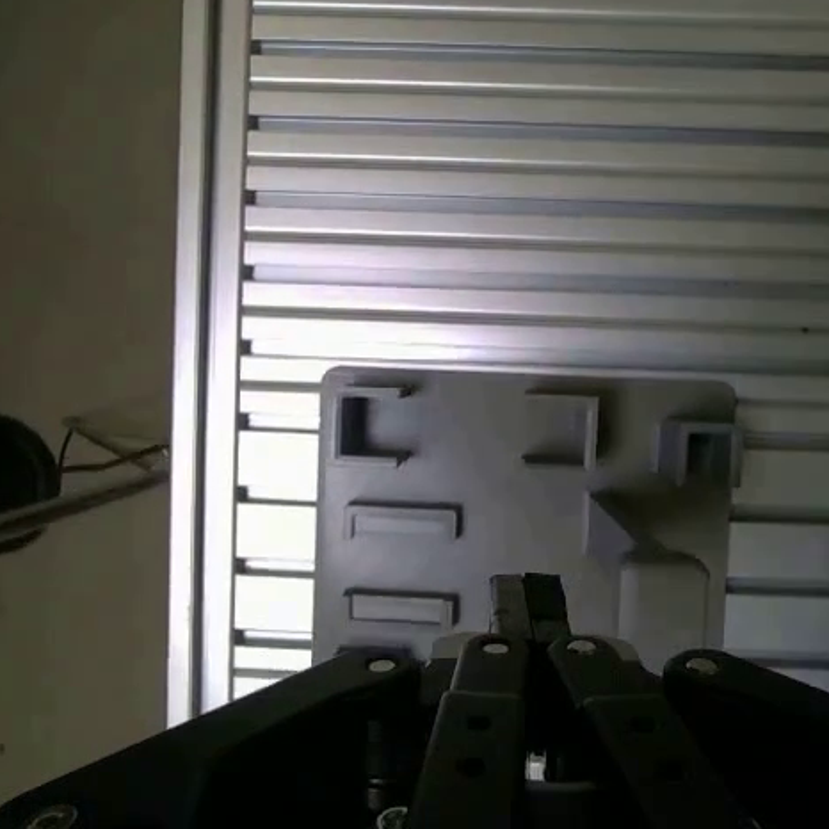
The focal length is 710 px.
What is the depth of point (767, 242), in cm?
36.5
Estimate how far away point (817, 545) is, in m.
0.37
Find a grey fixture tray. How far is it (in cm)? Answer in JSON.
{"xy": [486, 458], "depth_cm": 36.7}
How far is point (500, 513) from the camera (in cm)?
36.8
